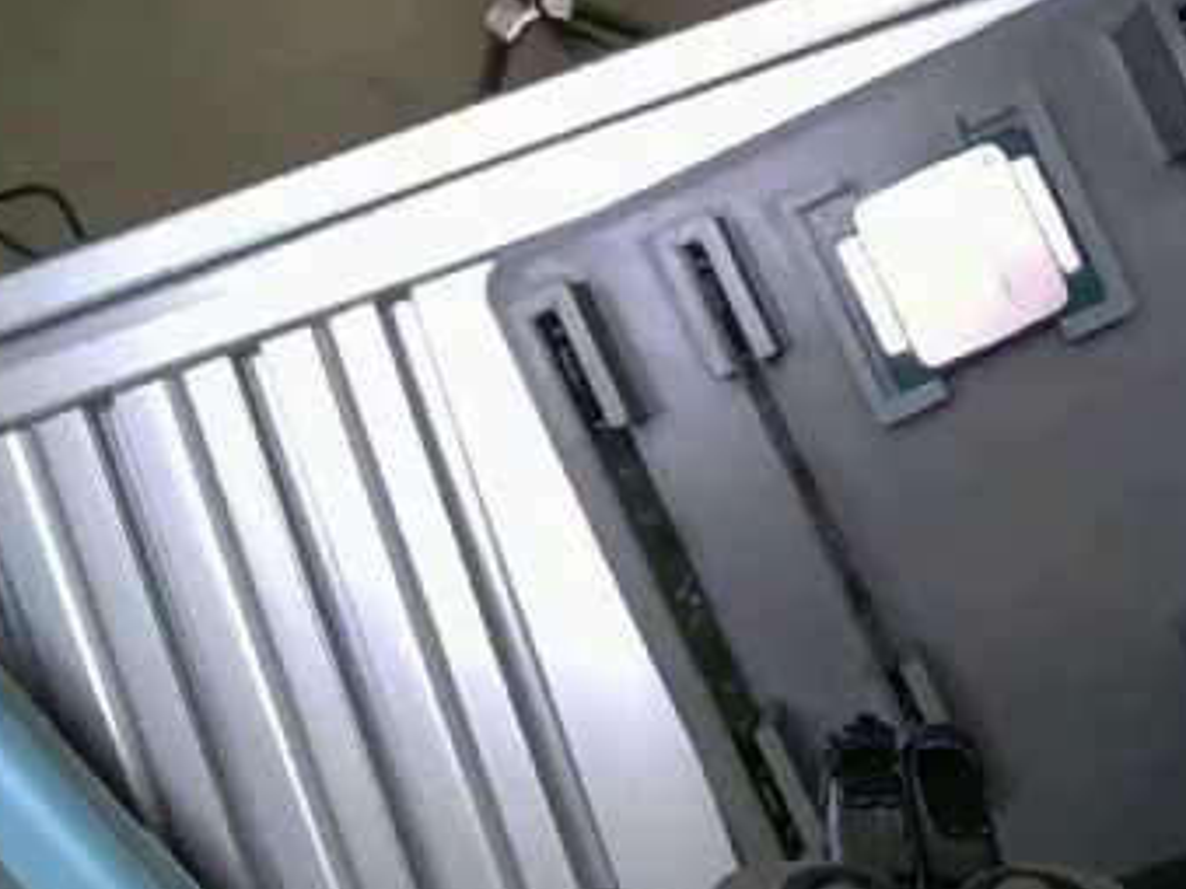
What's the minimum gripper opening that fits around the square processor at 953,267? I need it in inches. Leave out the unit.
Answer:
2
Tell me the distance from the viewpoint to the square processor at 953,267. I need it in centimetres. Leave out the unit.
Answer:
31
